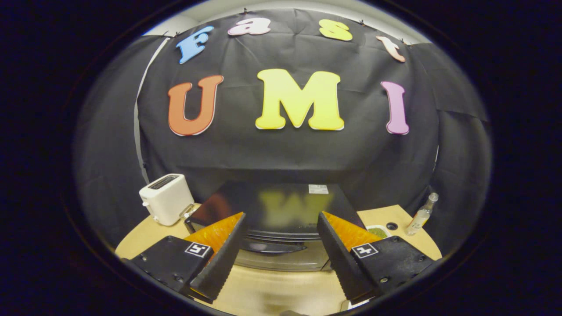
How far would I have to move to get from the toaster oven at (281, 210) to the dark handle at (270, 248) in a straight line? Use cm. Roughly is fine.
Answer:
10cm
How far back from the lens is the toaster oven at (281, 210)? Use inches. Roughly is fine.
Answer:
10in
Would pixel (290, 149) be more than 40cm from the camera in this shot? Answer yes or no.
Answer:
yes
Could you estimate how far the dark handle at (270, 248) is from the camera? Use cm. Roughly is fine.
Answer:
17cm
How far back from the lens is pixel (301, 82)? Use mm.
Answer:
510mm
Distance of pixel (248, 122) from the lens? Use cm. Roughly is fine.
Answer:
54cm
